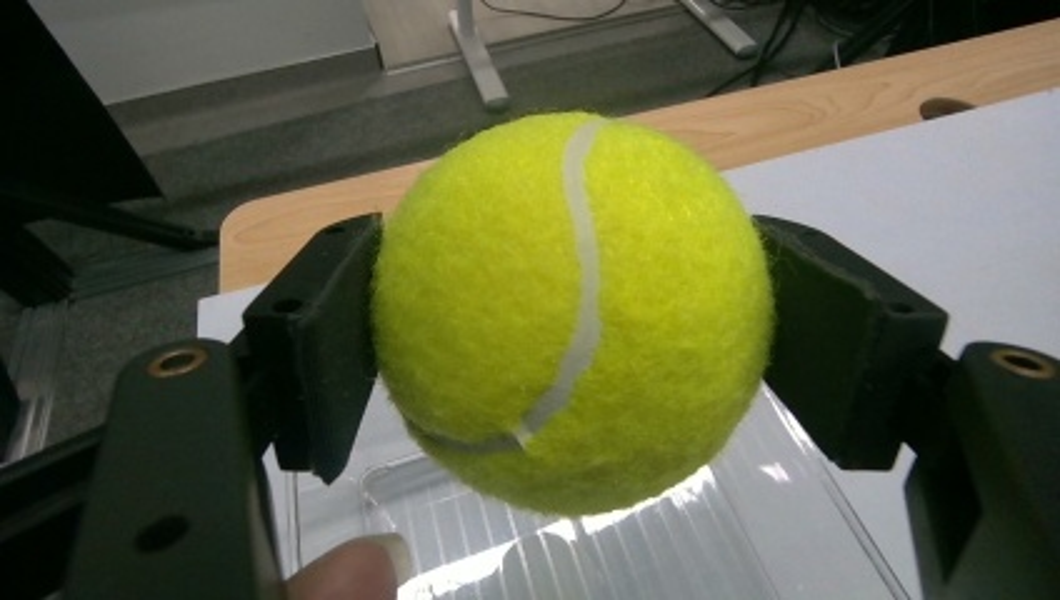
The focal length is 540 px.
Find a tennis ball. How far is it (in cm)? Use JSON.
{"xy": [571, 296], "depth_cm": 7.7}
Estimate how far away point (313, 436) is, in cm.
8.0
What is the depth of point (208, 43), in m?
1.47
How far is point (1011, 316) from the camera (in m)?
0.28
